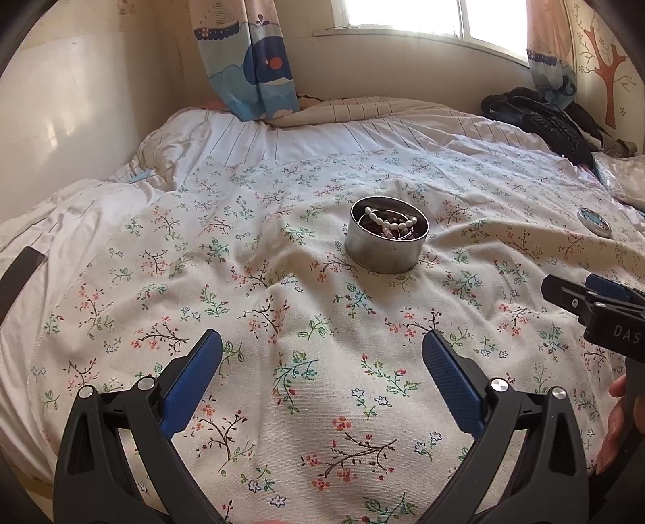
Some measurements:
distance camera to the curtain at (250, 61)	67.8 cm
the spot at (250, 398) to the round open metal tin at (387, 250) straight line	20.0 cm
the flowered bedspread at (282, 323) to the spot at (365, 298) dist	8.5 cm
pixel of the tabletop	not in frame
